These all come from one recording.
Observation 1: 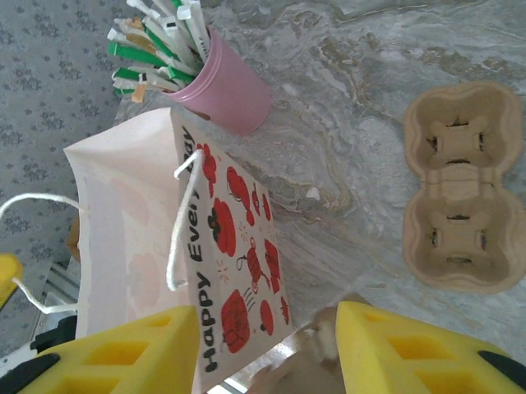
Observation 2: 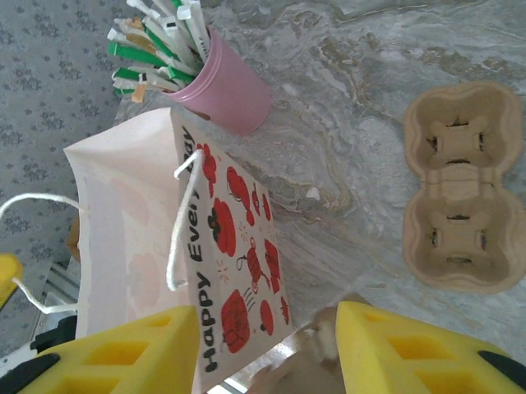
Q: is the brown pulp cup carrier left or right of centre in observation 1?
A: right
